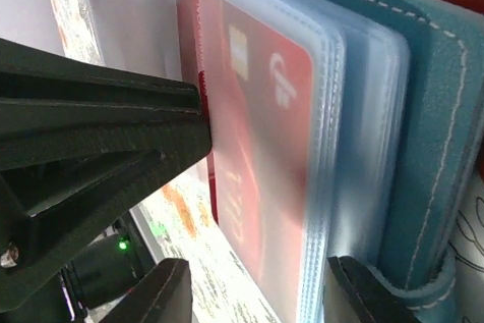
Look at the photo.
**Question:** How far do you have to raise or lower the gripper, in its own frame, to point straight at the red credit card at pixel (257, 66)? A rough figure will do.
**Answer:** 4 centimeters up.

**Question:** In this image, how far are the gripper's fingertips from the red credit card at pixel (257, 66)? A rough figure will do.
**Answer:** Approximately 5 centimeters.

